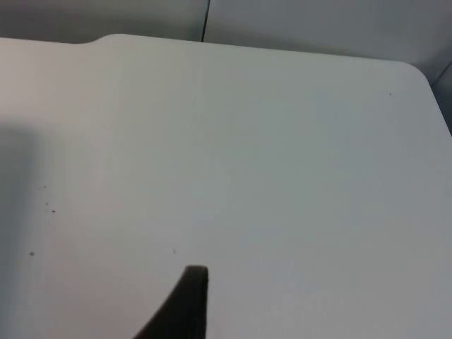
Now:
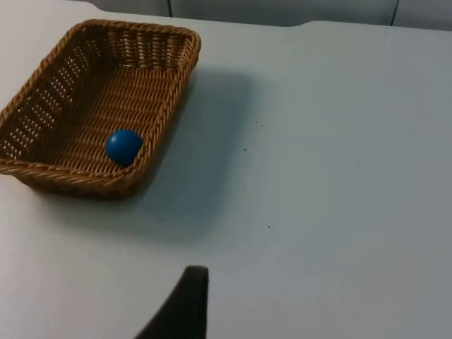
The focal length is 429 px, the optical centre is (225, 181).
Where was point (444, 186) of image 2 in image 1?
[261, 267]
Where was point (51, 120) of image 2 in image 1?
out of view
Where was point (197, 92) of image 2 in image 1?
out of view
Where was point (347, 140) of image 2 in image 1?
[160, 217]
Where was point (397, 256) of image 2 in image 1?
out of view
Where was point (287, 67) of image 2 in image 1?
[83, 108]
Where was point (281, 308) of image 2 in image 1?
out of view
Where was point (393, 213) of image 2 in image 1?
[211, 318]
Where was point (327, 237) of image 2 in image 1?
out of view
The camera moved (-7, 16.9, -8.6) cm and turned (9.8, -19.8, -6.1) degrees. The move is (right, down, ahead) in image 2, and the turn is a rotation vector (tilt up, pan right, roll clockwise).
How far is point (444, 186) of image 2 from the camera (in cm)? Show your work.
Match in image 1: (261, 267)
Lens distortion: small
Without the rotation = (261, 267) rotated by (-9.8, 19.8, 6.1) degrees = (412, 372)
Disparity in y = 372 - 186 = 186 px
Pixels from centre = 372 - 181 = 191 px
Depth = (focal length · move down - pixels from centre · move ahead) / disparity = (429 · 16.9 - 191 · (-8.6)) / 186 = (7250.1 - (-1642.6)) / 186 = 8892.7 / 186 = 47.8 cm
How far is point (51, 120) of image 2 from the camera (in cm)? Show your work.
Match in image 1: out of view, so can't triangulate
Depth by eye ≈ 55.7 cm
